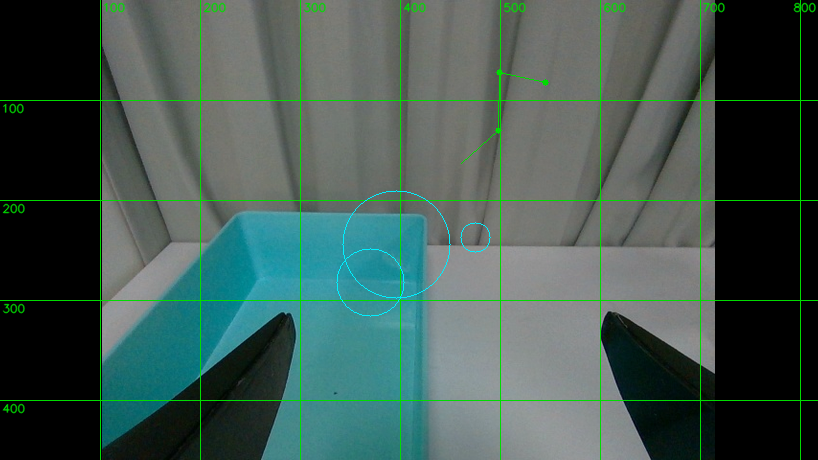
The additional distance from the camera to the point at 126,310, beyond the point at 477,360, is 64mm.
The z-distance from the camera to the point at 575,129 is 487mm.
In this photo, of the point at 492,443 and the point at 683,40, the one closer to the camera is the point at 492,443.
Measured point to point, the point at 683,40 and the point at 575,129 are 143mm apart.
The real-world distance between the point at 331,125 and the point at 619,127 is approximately 382mm.
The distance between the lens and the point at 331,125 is 495mm.
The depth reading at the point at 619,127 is 506mm.
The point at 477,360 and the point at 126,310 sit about 440mm from each other.
